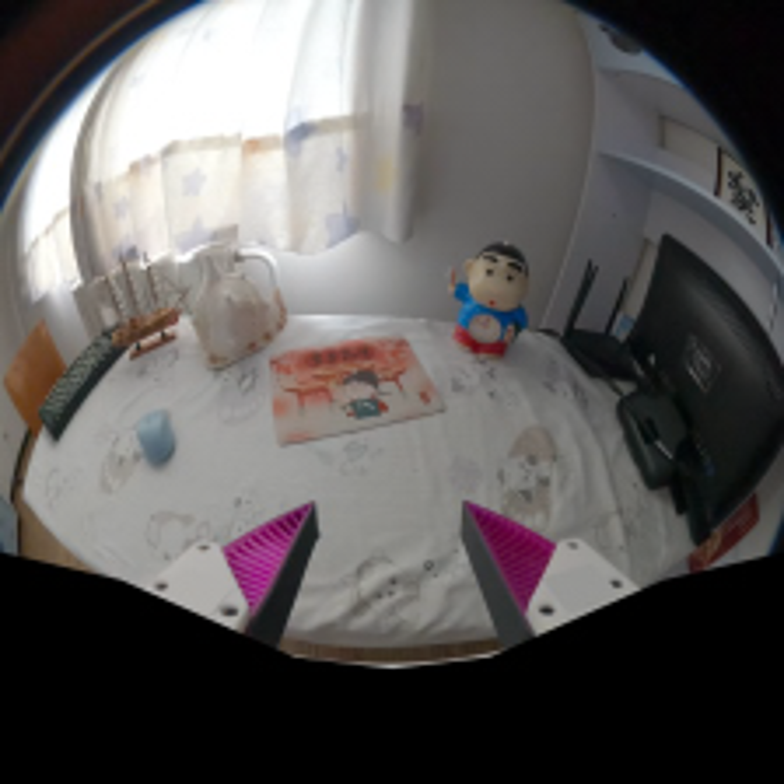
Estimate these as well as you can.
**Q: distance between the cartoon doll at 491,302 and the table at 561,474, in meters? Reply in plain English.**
distance from the cartoon doll at 491,302 to the table at 561,474 is roughly 0.303 meters

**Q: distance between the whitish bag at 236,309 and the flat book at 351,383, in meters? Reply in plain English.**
distance from the whitish bag at 236,309 to the flat book at 351,383 is roughly 0.237 meters

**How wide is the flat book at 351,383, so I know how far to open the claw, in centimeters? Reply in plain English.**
The width across the flat book at 351,383 works out to 25.5 centimeters.

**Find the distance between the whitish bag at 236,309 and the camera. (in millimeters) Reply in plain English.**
In this image, the depth of the whitish bag at 236,309 is roughly 456 millimeters.

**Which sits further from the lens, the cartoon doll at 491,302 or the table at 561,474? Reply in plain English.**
Of the table at 561,474 and the cartoon doll at 491,302, the more remote from the camera is the cartoon doll.

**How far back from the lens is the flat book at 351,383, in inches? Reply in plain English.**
From the lens, the flat book at 351,383 is about 19.8 inches away.

